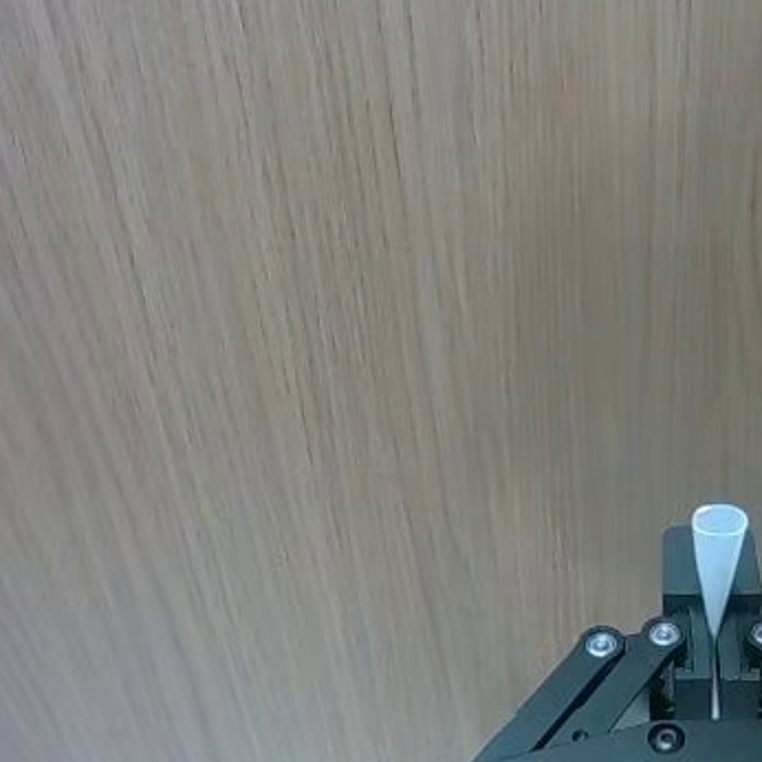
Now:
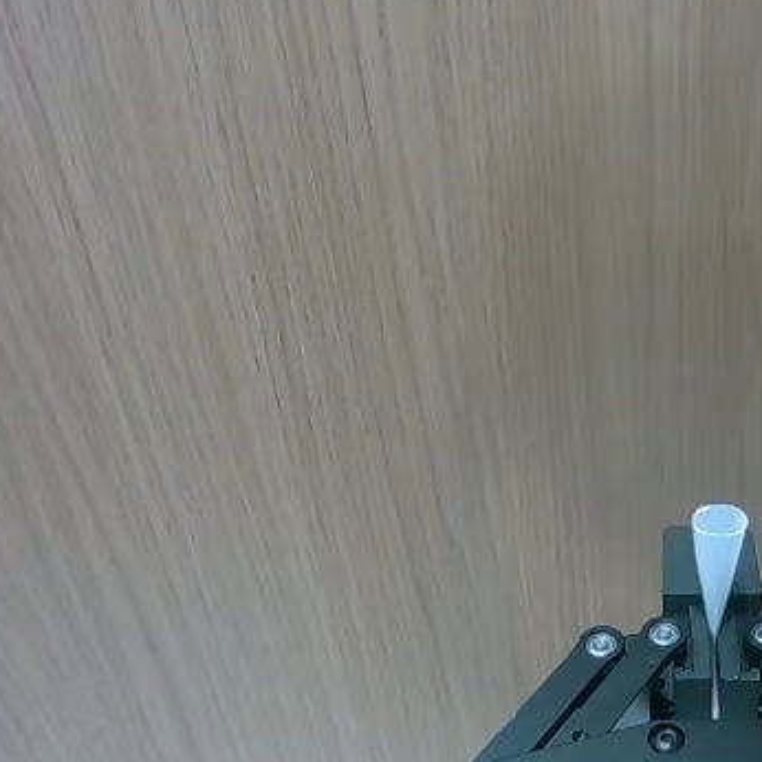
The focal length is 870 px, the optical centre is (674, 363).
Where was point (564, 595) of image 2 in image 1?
[559, 602]
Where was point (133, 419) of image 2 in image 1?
[171, 436]
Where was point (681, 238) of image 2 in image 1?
[676, 278]
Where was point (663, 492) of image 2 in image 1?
[653, 507]
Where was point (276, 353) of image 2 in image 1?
[305, 377]
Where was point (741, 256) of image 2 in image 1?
[730, 294]
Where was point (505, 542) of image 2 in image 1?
[506, 552]
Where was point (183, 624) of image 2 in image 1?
[207, 625]
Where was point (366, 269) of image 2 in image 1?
[390, 303]
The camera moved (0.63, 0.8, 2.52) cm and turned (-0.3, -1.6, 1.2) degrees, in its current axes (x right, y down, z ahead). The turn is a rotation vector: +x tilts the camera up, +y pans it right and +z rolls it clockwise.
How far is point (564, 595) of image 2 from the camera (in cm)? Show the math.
Match in image 1: (559, 602)
Lens distortion: small
Without the rotation = (559, 602) rotated by (0.3, 1.6, -1.2) degrees = (589, 598)
Disparity in x = 589 - 564 = 25 px
Pixels from centre = 589 - 674 = -85 px
Depth = (focal length * move right - pixels from centre * move ahead) / disparity = (870 * 0.63 - (-85) * 2.52) / 25 = (548.1 - (-214.2)) / 25 = 762.3 / 25 = 30.5 cm
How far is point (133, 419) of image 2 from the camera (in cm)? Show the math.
Match in image 1: (171, 436)
Lens distortion: small
Without the rotation = (171, 436) rotated by (0.3, 1.6, -1.2) degrees = (205, 440)
Disparity in x = 205 - 133 = 72 px
Pixels from centre = 205 - 674 = -469 px
Depth = (focal length * move right - pixels from centre * move ahead) / disparity = (870 * 0.63 - (-469) * 2.52) / 72 = (548.1 - (-1181.88)) / 72 = 1729.98 / 72 = 24.0 cm
